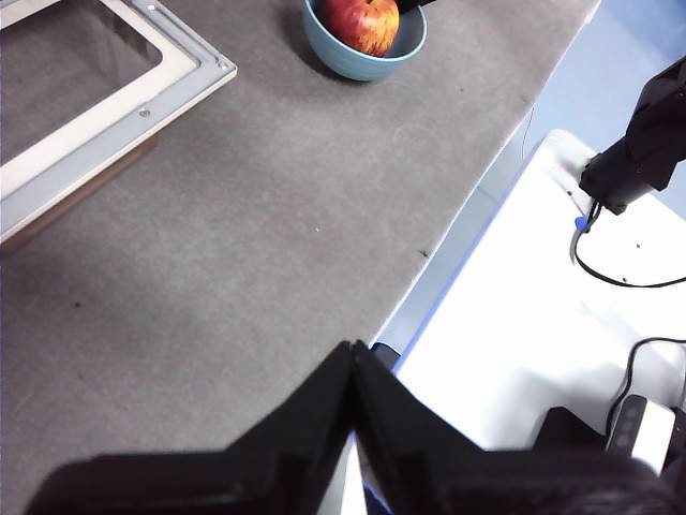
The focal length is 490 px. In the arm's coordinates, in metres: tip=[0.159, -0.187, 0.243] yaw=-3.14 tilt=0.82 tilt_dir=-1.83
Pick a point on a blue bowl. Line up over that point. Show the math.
Blue bowl: pixel (341, 58)
Going straight down, the gripper lands at: (261, 433)
Offset right in the image ≈ 0.046 m
Offset up in the image ≈ 0.320 m
Image right, in the arm's axes = (cos(yaw), sin(yaw)) = (cos(-3.14), sin(-3.14)) = (-1.000, -0.002)
Image up, in the arm's axes = (-sin(yaw), cos(yaw)) = (0.002, -1.000)
Move = offset right · image right + offset up · image up = 0.046 · (-1.000, -0.002) + 0.320 · (0.002, -1.000) = (-0.045, -0.320) m
Target = tip + move = (0.159, -0.187) + (-0.045, -0.320) = (0.114, -0.507) m
Length of the move = √((-0.045)² + (-0.320)²) = 0.323 m
Already lined up (within 0.02 m)? 0.323 ≥ 0.02, so no
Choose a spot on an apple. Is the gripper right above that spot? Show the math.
Apple: pixel (366, 24)
Going straight down, the gripper lands at: (261, 433)
Offset right in the image ≈ 0.065 m
Offset up in the image ≈ 0.350 m
Image right, in the arm's axes = (cos(yaw), sin(yaw)) = (cos(-3.14), sin(-3.14)) = (-1.000, -0.002)
Image up, in the arm's axes = (-sin(yaw), cos(yaw)) = (0.002, -1.000)
Move = offset right · image right + offset up · image up = 0.065 · (-1.000, -0.002) + 0.350 · (0.002, -1.000) = (-0.064, -0.350) m
Target = tip + move = (0.159, -0.187) + (-0.064, -0.350) = (0.095, -0.537) m
Length of the move = √((-0.064)² + (-0.350)²) = 0.356 m
Lined up (within 0.02 m)? 0.356 ≥ 0.02, so no
